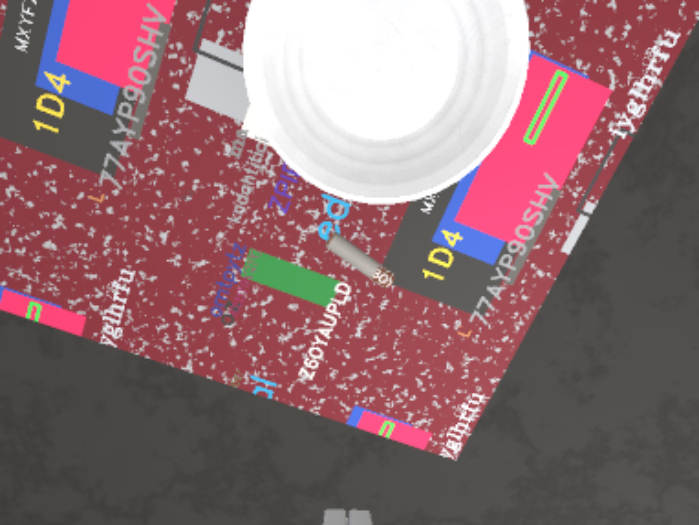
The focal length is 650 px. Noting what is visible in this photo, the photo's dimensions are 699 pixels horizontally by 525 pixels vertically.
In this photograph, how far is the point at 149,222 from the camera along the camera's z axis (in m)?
0.370

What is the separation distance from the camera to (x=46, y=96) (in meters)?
0.348

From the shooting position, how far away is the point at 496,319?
0.400 meters

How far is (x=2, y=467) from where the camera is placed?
0.411 meters

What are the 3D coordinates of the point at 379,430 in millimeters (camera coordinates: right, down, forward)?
(20, 111, 418)

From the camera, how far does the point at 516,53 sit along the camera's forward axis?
33.6cm

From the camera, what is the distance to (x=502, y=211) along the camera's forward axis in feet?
1.248

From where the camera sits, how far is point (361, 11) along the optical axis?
342 millimetres

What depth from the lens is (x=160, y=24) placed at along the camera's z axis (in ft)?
1.120
